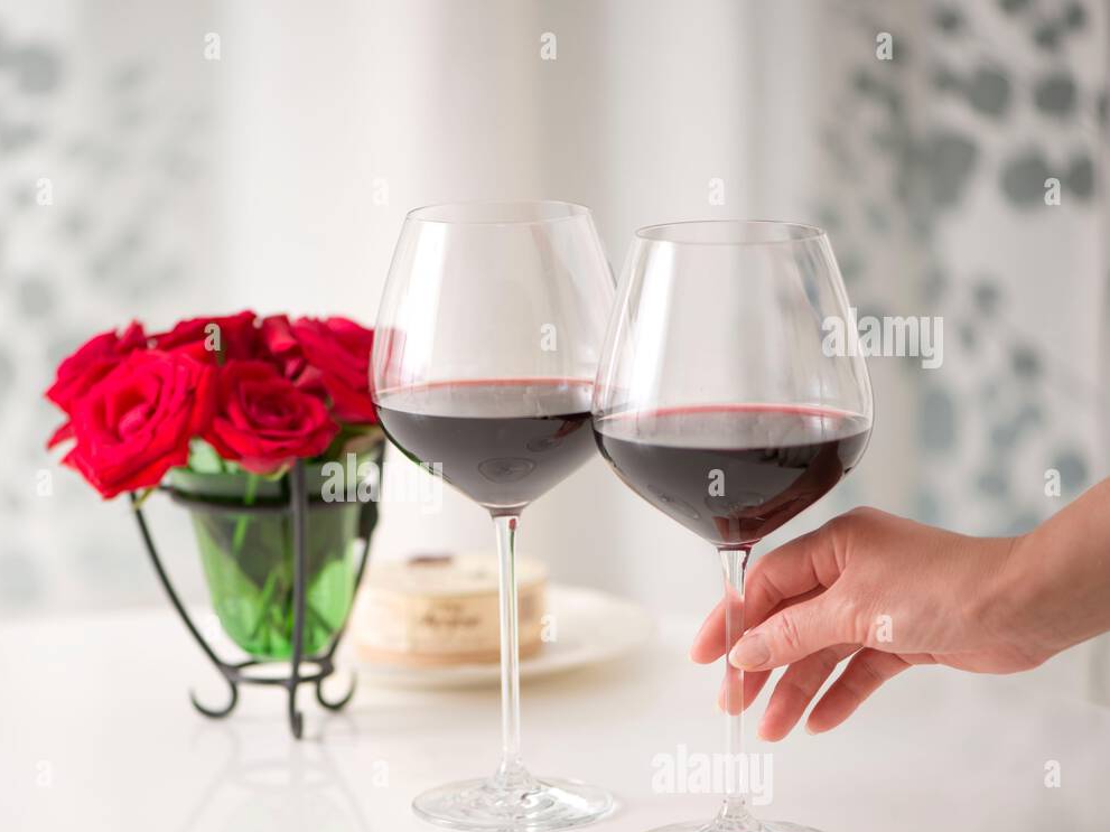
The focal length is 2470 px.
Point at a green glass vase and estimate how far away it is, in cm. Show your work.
Pixel: (271, 557)
Edge pixels: (223, 474), (328, 646)
Size in the image = √((328 − 223)² + (646 − 474)²) = 202 px
Actual size ≈ 8.9 cm
Depth = focal length × actual size ÷ size in the image = 2470 × 8.9 ÷ 202 = 108.8 cm
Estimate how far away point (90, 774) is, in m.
1.02
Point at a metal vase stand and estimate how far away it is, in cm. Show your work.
Pixel: (298, 599)
Edge pixels: (283, 476), (292, 736)
Size in the image = √((292 − 283)² + (736 − 476)²) = 260 px
Actual size ≈ 11.4 cm
Depth = focal length × actual size ÷ size in the image = 2470 × 11.4 ÷ 260 = 108.3 cm
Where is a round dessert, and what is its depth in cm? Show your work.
Pixel: (445, 610)
Edge pixels: (353, 619), (547, 600)
Size in the image = √((547 − 353)² + (619 − 600)²) = 195 px
Actual size ≈ 8.9 cm
Depth = focal length × actual size ÷ size in the image = 2470 × 8.9 ÷ 195 = 112.7 cm
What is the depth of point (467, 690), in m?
1.13
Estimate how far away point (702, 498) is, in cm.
88.3
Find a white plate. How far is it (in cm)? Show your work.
Pixel: (571, 644)
Edge pixels: (342, 664), (650, 617)
Size in the image = √((650 − 342)² + (664 − 617)²) = 312 px
Actual size ≈ 14.6 cm
Depth = focal length × actual size ÷ size in the image = 2470 × 14.6 ÷ 312 = 115.6 cm
